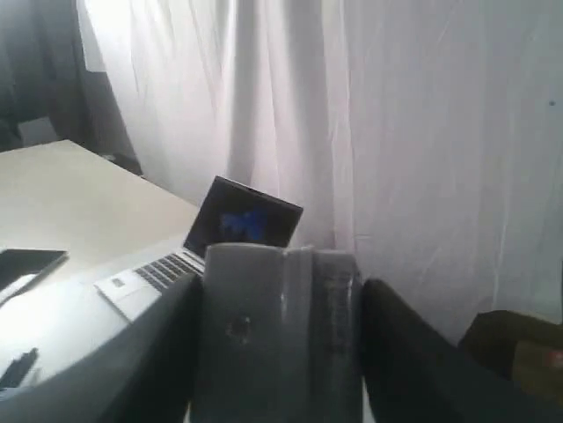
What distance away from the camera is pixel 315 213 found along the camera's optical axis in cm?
111.3

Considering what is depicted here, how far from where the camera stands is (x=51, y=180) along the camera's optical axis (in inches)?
64.44

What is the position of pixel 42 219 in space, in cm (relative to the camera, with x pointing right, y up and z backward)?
(-71.4, -8.0, -131.1)

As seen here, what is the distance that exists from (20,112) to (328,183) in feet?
5.641

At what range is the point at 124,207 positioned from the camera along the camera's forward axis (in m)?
1.361

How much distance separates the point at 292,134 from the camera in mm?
1069

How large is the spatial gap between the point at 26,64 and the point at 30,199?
0.879 m

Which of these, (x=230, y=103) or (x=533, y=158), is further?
(x=230, y=103)

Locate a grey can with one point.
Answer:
(263,352)

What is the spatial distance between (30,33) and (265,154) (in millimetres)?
1482

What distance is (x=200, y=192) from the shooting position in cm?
161.2

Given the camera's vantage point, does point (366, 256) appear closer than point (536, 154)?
No

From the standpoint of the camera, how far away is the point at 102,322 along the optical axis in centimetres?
85.1

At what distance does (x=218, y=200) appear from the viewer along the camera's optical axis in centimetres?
105.4

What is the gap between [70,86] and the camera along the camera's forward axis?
215.7 centimetres

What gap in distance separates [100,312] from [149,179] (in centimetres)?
115.8

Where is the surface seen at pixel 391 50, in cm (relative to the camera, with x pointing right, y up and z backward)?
(19.5, 25.2, -77.2)

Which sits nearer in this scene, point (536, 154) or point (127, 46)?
point (536, 154)
